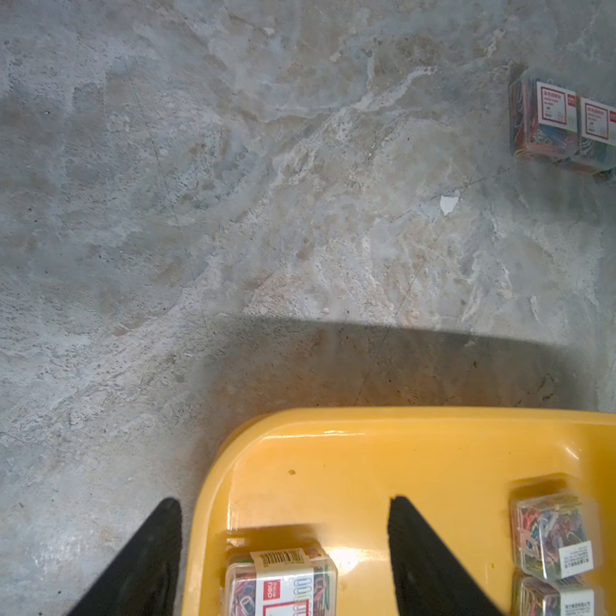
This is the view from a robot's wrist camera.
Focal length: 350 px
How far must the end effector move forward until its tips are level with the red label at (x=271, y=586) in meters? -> 0.049 meters along the approach axis.
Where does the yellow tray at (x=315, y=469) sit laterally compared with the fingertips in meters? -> Should be 0.022 meters to the right.
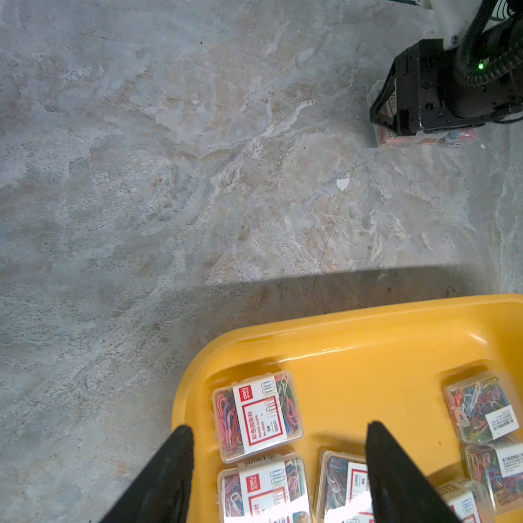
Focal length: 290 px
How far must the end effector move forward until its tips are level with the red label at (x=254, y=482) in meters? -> 0.065 meters along the approach axis.
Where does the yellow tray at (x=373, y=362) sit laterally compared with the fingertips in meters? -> Should be 0.094 meters to the right.
